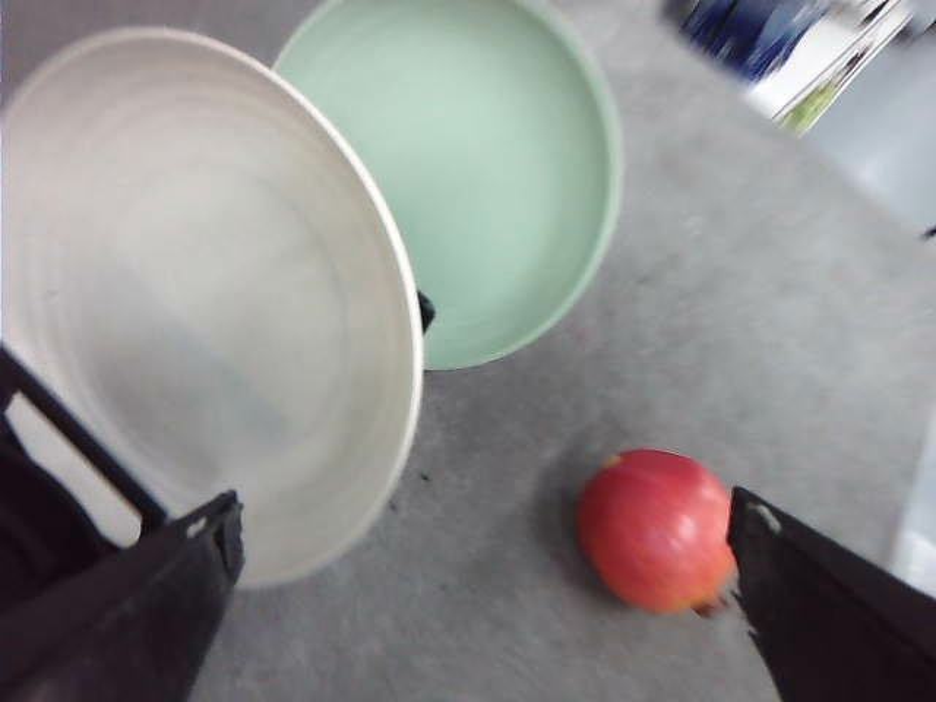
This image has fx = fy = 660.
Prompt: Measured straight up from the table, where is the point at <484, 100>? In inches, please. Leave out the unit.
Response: 5.2

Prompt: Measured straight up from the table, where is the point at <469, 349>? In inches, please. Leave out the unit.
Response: 2.0

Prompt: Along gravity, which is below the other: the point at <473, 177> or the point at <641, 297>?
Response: point at <641, 297>

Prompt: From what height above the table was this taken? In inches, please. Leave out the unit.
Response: 13.1

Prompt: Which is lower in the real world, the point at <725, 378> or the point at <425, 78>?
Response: point at <725, 378>

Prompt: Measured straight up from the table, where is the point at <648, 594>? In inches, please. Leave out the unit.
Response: 1.7

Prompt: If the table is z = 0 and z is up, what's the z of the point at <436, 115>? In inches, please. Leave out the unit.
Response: 4.5

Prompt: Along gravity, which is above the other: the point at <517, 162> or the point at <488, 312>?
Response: point at <517, 162>

